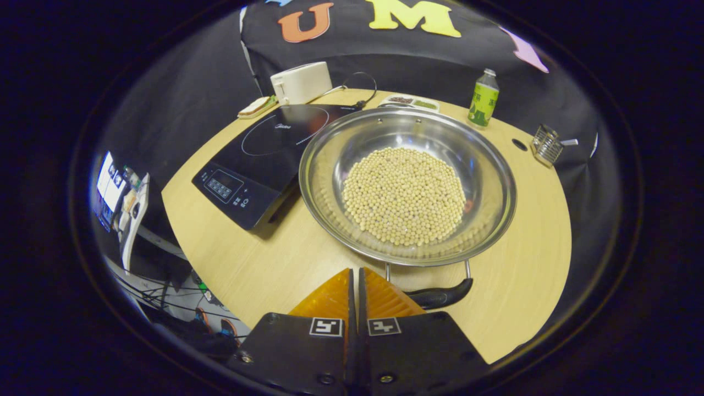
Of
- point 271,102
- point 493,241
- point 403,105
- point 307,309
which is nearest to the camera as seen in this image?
point 307,309

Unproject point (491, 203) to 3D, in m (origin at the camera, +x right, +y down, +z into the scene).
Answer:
(0.180, 0.002, 0.178)

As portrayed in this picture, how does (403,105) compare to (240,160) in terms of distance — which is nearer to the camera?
(240,160)

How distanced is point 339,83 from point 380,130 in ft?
1.988

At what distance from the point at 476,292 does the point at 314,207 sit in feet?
0.750

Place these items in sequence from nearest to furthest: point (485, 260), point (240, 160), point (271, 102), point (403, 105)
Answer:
1. point (485, 260)
2. point (240, 160)
3. point (403, 105)
4. point (271, 102)

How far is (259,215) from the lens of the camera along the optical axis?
19.1 centimetres

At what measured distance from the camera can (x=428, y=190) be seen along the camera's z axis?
0.779ft

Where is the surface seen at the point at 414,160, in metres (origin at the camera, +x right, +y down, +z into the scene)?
(0.099, -0.078, 0.269)

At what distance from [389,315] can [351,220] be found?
151 mm

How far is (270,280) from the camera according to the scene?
0.621 feet

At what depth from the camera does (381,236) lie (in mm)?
206

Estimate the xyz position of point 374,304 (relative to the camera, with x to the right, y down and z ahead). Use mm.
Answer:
(13, 71, 91)

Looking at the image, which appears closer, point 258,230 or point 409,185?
point 258,230

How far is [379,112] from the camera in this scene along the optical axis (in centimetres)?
26.4

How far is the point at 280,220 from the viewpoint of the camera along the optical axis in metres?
0.242

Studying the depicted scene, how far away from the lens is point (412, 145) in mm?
280

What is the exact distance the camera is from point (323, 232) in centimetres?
22.7

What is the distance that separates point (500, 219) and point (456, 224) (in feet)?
0.211

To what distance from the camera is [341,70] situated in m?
0.569

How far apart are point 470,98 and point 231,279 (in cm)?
91.0

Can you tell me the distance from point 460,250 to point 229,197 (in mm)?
300

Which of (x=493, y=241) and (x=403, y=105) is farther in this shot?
(x=403, y=105)
